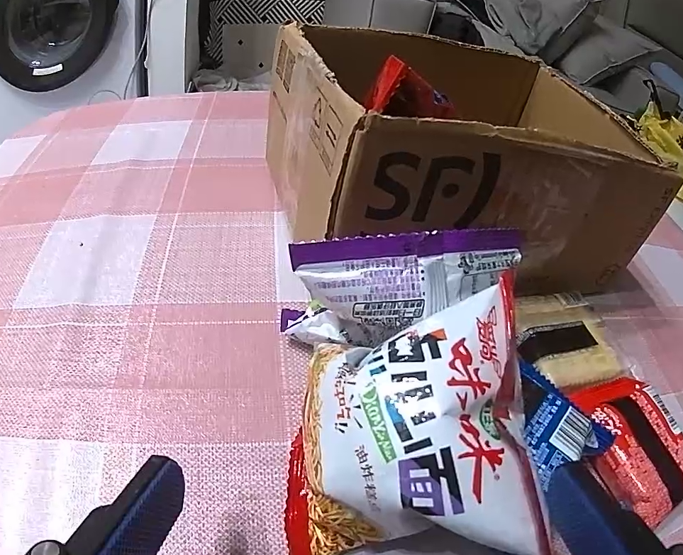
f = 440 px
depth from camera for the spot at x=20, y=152 35.8 centimetres
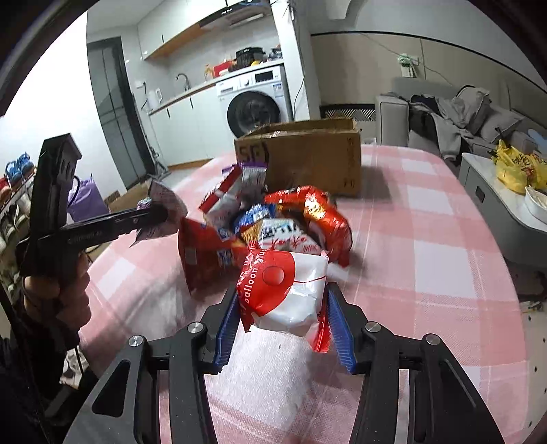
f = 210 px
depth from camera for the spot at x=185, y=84 220.8 centimetres
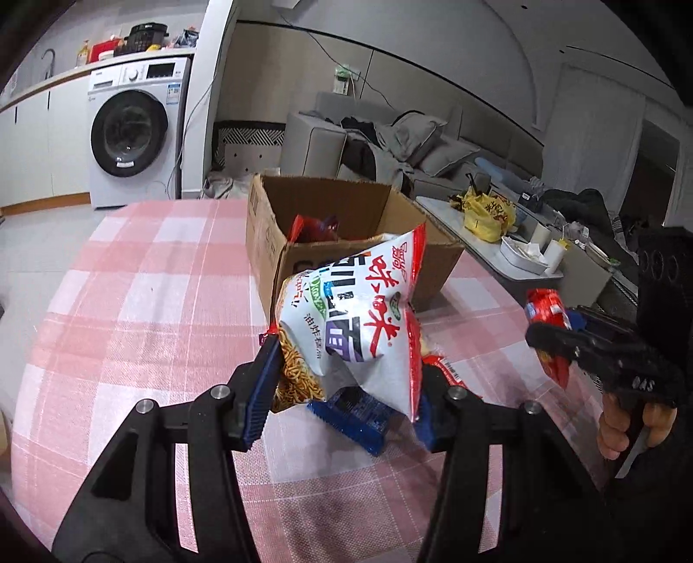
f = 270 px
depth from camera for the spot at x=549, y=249 117.5 centimetres
